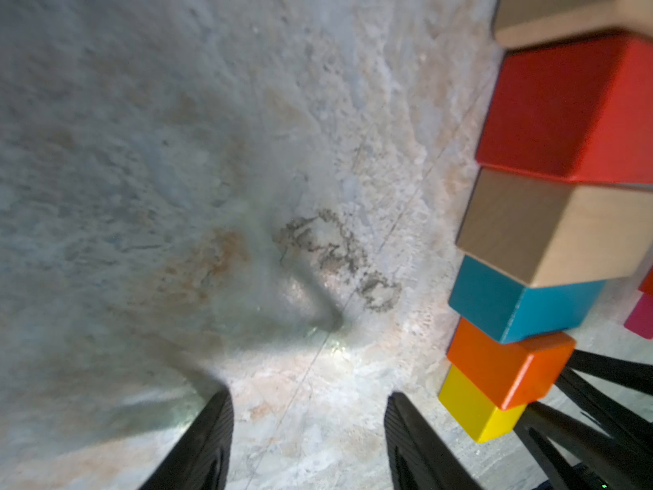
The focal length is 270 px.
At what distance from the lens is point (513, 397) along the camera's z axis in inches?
4.38

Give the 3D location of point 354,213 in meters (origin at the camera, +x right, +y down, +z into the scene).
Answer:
(0.008, -0.009, 0.085)

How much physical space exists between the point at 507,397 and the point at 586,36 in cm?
10.9

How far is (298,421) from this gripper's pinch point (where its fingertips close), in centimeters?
2.5

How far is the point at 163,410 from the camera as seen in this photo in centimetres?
8.3

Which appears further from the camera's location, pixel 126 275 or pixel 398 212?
pixel 398 212

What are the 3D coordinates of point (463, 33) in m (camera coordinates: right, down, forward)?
(0.037, -0.054, 0.079)

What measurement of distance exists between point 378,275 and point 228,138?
0.211 ft

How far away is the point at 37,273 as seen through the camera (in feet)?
0.19

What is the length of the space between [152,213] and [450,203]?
93 millimetres

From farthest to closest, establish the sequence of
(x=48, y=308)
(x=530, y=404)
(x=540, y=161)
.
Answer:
(x=530, y=404), (x=540, y=161), (x=48, y=308)

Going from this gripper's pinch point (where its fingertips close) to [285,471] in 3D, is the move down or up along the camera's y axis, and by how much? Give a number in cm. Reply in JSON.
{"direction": "down", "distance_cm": 4.4}

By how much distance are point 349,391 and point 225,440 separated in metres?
0.05

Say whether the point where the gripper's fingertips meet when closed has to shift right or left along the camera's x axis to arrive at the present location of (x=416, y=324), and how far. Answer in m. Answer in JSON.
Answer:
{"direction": "right", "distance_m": 0.044}

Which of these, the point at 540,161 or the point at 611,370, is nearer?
the point at 540,161

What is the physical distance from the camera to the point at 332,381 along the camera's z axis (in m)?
0.11

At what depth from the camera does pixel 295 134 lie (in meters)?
0.07

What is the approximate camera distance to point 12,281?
0.06 meters

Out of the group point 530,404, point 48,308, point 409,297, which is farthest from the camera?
point 530,404

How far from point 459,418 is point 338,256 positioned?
0.11 meters

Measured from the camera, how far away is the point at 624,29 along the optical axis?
67 millimetres

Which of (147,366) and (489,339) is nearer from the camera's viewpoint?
(147,366)

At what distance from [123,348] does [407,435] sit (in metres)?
0.08

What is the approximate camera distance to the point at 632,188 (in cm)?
9.0

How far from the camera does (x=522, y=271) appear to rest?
8.9 cm

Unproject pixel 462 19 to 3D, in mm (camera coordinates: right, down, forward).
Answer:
(36, -56, 77)

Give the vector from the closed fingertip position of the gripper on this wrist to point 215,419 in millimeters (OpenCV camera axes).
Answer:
(-26, -4, -17)
